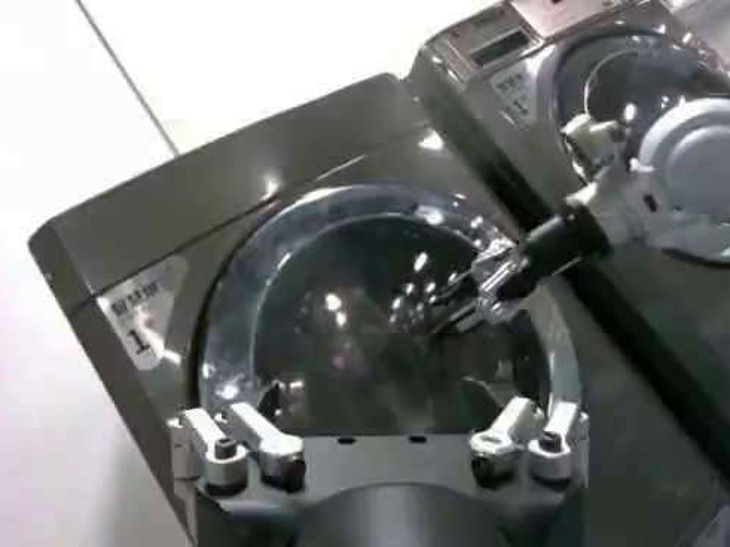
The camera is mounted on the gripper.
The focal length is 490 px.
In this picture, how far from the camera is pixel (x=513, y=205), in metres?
0.858 metres
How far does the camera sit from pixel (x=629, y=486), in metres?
0.692 metres
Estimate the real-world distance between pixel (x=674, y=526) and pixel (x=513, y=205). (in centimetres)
52.6 centimetres
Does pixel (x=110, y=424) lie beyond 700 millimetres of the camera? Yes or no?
yes
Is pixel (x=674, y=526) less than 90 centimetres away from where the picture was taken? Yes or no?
yes
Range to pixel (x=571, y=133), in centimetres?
42.8 centimetres
